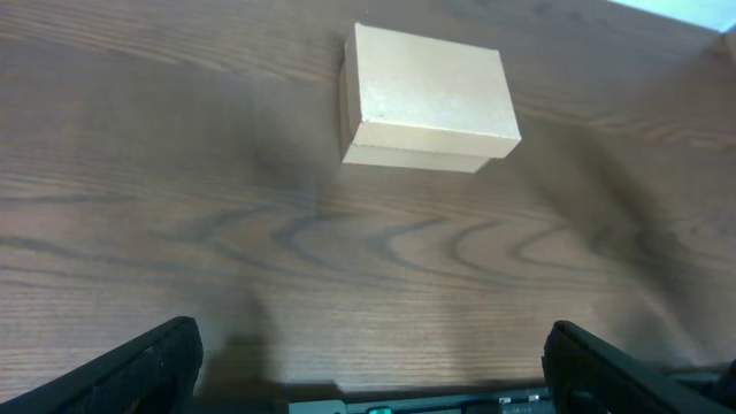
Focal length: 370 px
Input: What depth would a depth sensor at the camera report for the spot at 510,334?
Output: 18.6 inches
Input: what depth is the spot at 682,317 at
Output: 21.7 inches
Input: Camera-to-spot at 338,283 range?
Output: 17.6 inches
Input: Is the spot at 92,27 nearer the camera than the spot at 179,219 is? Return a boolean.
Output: False
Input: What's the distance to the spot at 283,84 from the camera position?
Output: 21.8 inches
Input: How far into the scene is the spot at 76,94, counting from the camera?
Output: 18.3 inches
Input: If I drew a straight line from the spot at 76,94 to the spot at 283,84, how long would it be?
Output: 10.2 inches
